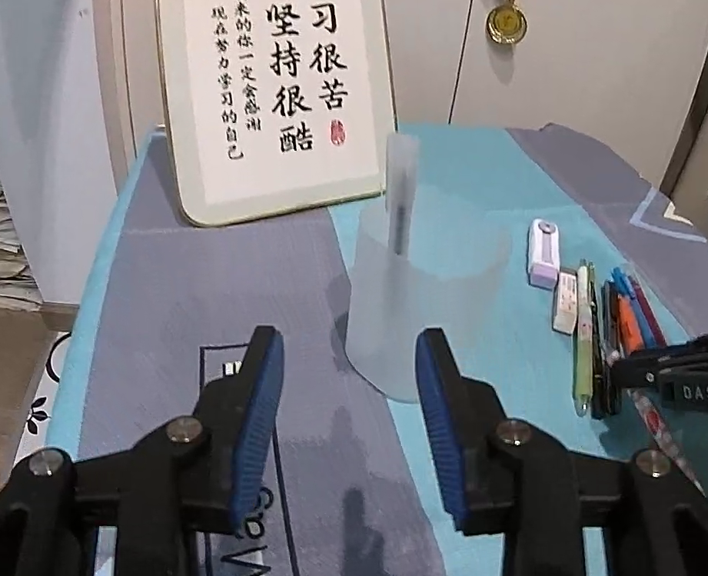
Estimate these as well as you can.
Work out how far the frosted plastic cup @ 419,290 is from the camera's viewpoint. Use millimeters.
about 202mm
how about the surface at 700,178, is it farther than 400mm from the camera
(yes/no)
yes
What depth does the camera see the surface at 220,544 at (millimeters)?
about 183mm
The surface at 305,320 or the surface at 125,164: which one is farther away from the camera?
the surface at 125,164
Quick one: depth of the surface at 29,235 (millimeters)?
about 712mm
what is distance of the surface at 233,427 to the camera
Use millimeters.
about 85mm
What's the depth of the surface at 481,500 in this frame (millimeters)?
about 71mm
